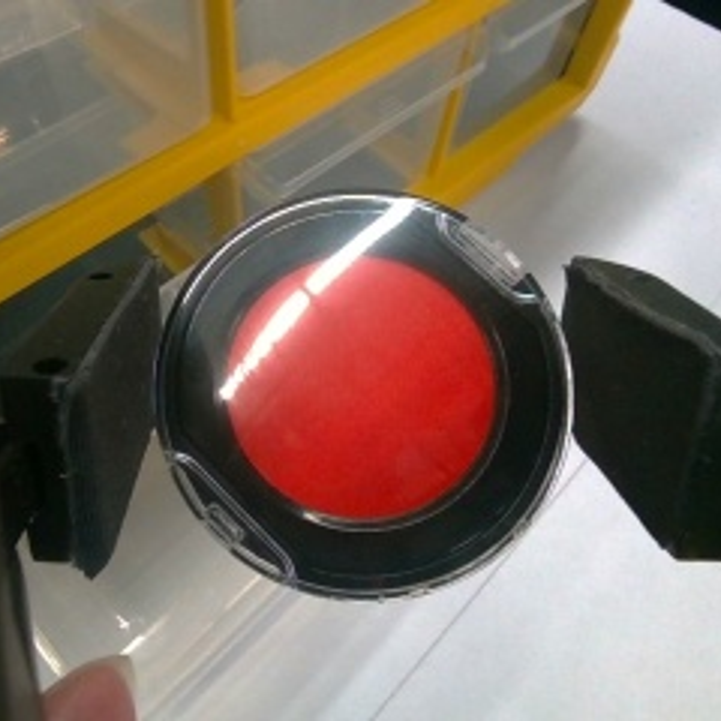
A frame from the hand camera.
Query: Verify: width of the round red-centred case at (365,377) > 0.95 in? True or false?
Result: true
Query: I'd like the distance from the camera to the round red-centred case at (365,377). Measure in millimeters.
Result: I'd say 88 mm.
